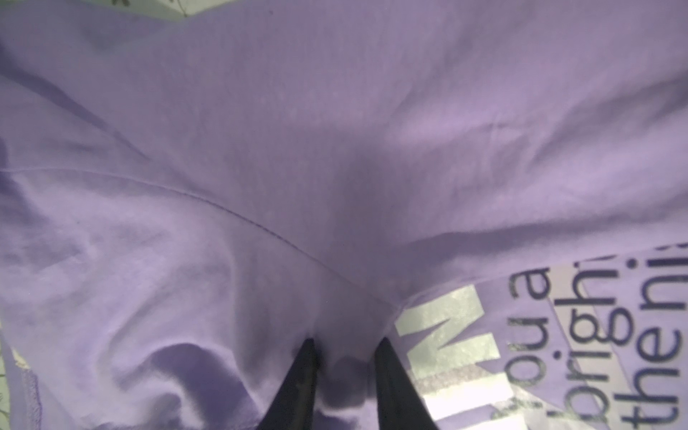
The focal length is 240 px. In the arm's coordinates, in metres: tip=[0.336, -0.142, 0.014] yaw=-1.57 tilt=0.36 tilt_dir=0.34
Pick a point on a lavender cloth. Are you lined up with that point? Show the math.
Lavender cloth: at (263, 165)
Spot straight below the gripper: (342, 354)
Error right in the image ~ -0.028 m
Error up in the image ~ 0.068 m
Image right, in the arm's axes = (cos(yaw), sin(yaw)) = (cos(-1.57), sin(-1.57)) = (0.001, -1.000)
Image up, in the arm's axes = (-sin(yaw), cos(yaw)) = (1.000, 0.001)
Move = error right * image right + error up * image up = -0.028 * (0.001, -1.000) + 0.068 * (1.000, 0.001) = (0.068, 0.028) m
Goal = tip + move = (0.336, -0.142) + (0.068, 0.028) = (0.404, -0.114) m
Length of the move = sqrt(0.068**2 + 0.028**2) = 0.074 m
Lined up (within 0.02 m)? 0.074 >= 0.02, so no
